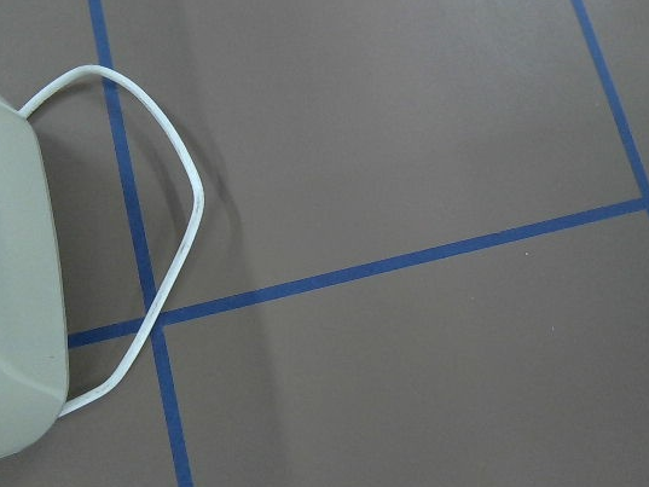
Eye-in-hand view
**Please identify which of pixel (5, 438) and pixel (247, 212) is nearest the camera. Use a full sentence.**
Between pixel (5, 438) and pixel (247, 212), the one that comes first in depth is pixel (5, 438).

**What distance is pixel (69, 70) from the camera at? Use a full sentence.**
Pixel (69, 70) lies at roughly 45.2 cm from the camera.

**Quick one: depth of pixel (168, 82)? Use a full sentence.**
Pixel (168, 82) lies at roughly 45.5 cm from the camera.

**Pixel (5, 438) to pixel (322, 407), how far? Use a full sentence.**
The actual distance between pixel (5, 438) and pixel (322, 407) is close to 20.1 cm.

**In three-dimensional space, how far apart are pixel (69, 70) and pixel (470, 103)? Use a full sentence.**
The Euclidean distance from pixel (69, 70) to pixel (470, 103) measures 32.4 cm.

